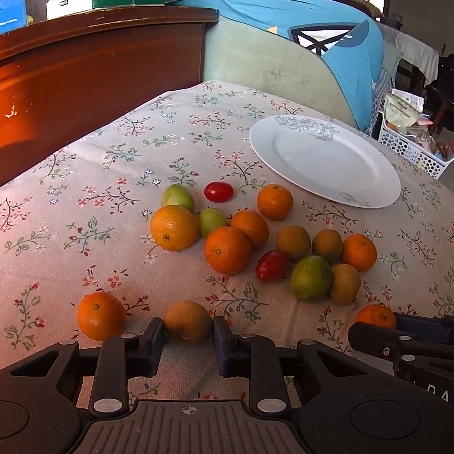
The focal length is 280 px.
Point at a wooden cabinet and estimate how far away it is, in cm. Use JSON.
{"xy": [59, 92], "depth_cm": 27.2}
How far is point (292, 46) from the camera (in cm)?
34.6
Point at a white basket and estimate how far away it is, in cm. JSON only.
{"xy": [415, 148], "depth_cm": 87.3}
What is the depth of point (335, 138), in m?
0.34
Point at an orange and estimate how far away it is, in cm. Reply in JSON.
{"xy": [100, 314], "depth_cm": 15.0}
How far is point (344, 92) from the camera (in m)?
0.34
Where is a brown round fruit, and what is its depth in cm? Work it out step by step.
Position in the image: (187, 320)
Opposite edges: (187, 300), (187, 344)
Size in pixels = 344 - 300 = 44 px
Physical size ≈ 2.4 cm
Distance from the camera = focal length · physical size / size in pixels = 280 · 2.4 / 44 = 15.3 cm
